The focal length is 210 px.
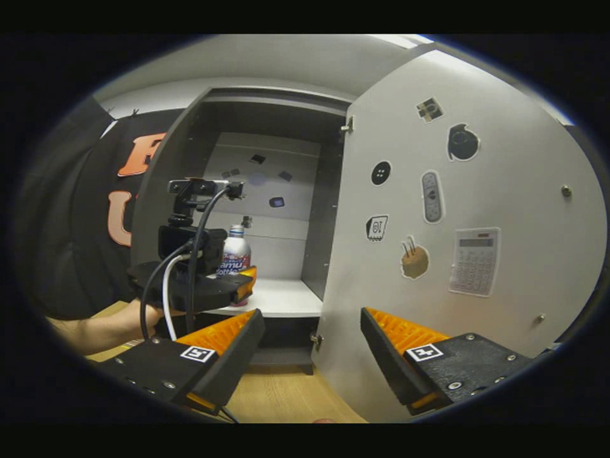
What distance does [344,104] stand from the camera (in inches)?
17.72

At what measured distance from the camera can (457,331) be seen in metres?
0.102

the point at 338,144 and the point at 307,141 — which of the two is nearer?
the point at 338,144

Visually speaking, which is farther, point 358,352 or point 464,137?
point 358,352

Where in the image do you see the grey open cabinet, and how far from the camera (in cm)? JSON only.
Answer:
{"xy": [234, 114], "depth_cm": 48.2}

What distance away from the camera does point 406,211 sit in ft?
0.643

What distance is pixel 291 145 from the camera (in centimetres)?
68.3

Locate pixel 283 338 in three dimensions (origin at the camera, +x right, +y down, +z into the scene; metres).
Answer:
(-0.071, 0.385, 0.546)

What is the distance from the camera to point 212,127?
0.519 metres

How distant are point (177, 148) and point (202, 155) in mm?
188

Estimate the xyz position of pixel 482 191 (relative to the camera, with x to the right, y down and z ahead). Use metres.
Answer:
(0.131, -0.033, 0.105)

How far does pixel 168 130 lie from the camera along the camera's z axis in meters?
0.297

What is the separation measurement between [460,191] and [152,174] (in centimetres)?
43.9

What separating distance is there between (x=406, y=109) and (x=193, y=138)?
47.3cm

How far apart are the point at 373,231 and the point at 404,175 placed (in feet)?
0.306

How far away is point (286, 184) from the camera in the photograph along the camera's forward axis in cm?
67.3

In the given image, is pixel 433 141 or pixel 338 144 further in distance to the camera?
pixel 338 144

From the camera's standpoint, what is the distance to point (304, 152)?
0.692 metres
